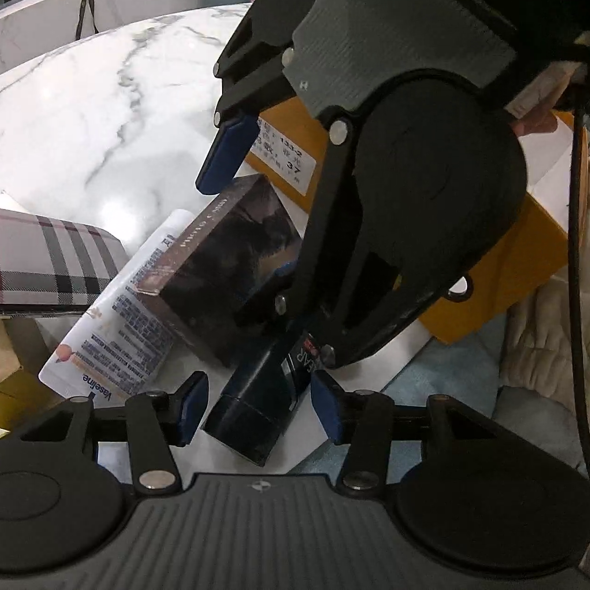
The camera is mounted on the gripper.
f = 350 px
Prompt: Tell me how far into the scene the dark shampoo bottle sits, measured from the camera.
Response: roughly 136 millimeters

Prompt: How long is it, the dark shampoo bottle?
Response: roughly 57 millimeters

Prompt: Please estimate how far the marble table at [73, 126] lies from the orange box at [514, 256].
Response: roughly 345 millimeters

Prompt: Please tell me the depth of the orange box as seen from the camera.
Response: roughly 125 millimeters

